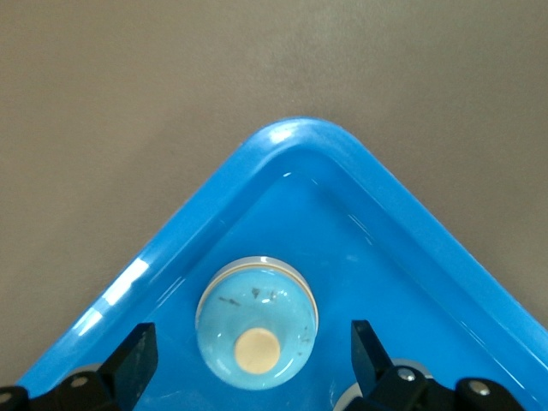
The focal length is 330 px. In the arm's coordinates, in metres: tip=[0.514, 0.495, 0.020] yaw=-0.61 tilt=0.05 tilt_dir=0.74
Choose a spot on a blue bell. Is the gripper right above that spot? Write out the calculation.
Blue bell: at (257, 323)
Going straight down, the gripper lands at: (253, 327)
Offset right in the picture: about 0.002 m
Offset up in the picture: about 0.009 m
Picture right, in the arm's axes = (cos(yaw), sin(yaw)) = (cos(-0.61), sin(-0.61)) = (0.820, -0.573)
Picture up, in the arm's axes = (-sin(yaw), cos(yaw)) = (0.573, 0.820)
Move = offset right * picture right + offset up * picture up = 0.002 * (0.820, -0.573) + 0.009 * (0.573, 0.820) = (0.007, 0.006) m
Goal = tip + move = (0.514, 0.495) + (0.007, 0.006) = (0.521, 0.501) m
Distance to move = sqrt(0.007^2 + 0.006^2) = 0.009 m
Lined up (within 0.02 m)? 0.009 < 0.02, so yes
